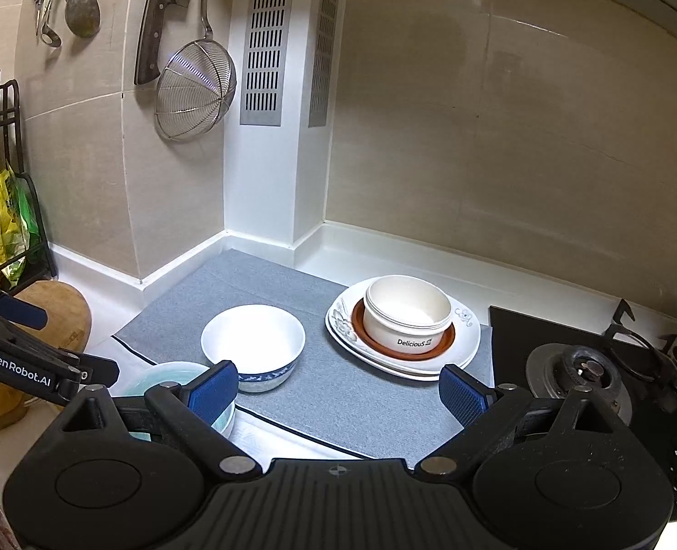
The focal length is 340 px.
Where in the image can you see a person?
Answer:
Person not found.
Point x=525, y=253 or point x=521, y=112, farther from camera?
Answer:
Point x=525, y=253.
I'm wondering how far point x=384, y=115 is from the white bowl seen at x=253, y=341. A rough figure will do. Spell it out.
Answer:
Eighteen inches.
